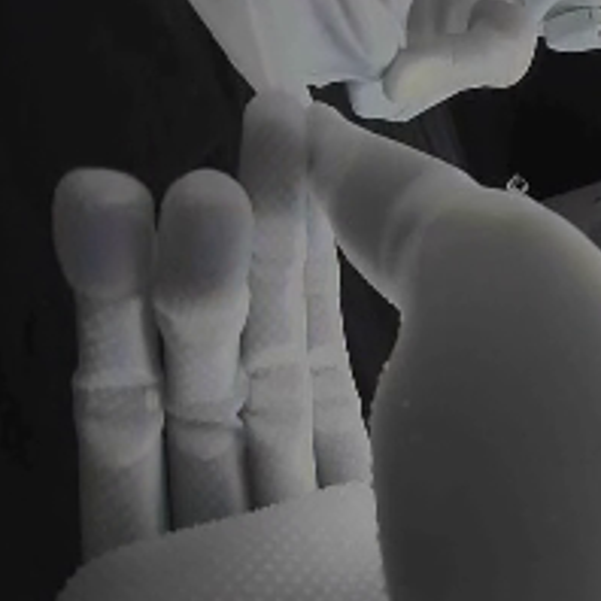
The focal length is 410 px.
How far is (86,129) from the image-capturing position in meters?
0.516

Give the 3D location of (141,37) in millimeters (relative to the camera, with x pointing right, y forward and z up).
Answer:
(-269, 595, 332)

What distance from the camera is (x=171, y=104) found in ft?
2.112

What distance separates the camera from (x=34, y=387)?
426mm

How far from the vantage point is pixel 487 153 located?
2.351m

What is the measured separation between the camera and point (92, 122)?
523mm

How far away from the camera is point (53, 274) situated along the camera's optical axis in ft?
1.524

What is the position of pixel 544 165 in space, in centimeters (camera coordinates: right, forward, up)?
(155.1, 224.8, 71.2)

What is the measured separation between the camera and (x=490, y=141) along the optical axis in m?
2.312

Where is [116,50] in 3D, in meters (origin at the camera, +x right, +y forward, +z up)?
(-0.291, 0.558, 0.298)

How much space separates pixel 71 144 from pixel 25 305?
0.179 m

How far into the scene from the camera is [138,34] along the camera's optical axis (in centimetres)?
59.0

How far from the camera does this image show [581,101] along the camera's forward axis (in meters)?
1.980
